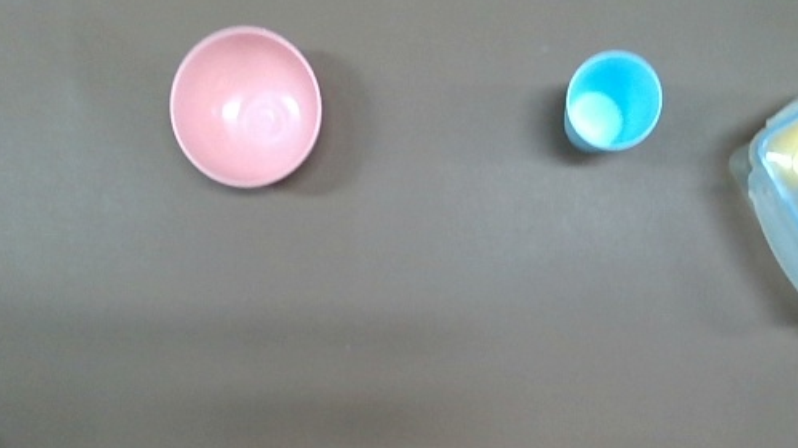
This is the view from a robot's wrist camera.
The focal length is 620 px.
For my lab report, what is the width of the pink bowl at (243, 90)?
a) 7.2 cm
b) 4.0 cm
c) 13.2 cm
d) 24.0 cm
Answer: c
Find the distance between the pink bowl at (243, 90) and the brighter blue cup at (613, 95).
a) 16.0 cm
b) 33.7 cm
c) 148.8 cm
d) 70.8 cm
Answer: b
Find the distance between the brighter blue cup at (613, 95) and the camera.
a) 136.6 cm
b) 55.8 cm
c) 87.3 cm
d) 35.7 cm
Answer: b
